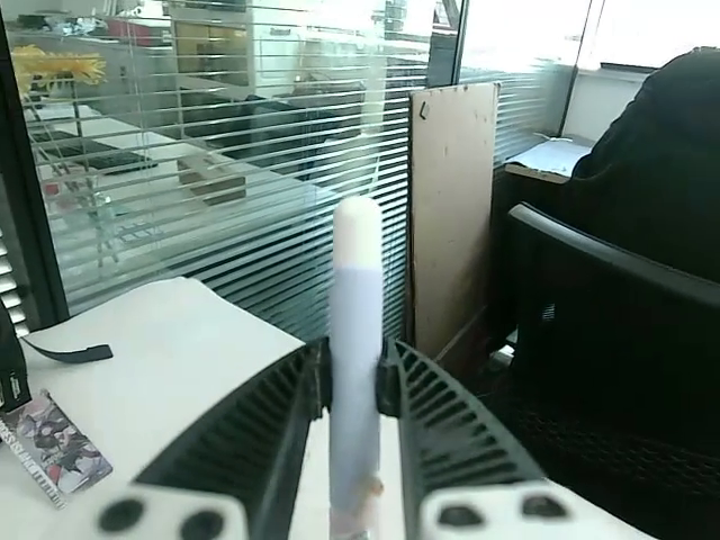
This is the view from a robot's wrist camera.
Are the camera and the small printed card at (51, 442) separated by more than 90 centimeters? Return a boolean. false
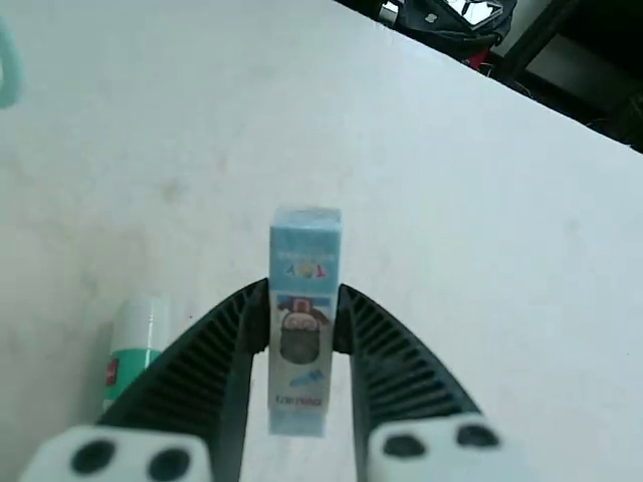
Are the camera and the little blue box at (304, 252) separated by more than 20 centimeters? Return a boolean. false
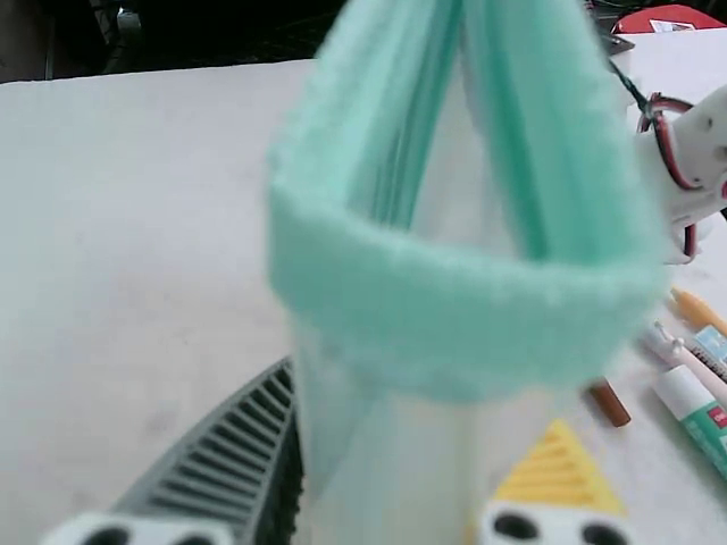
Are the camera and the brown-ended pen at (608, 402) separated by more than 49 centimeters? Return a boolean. false
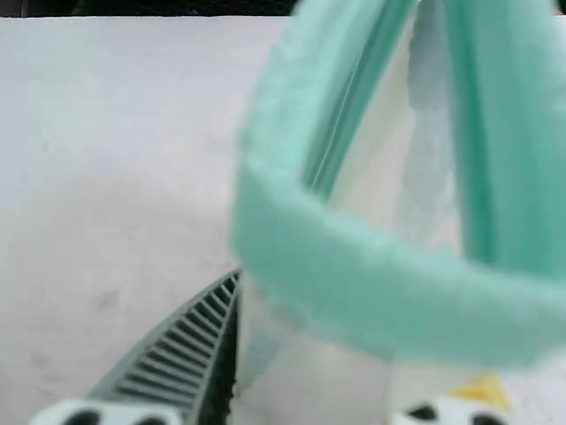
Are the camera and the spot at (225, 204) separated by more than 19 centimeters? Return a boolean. true
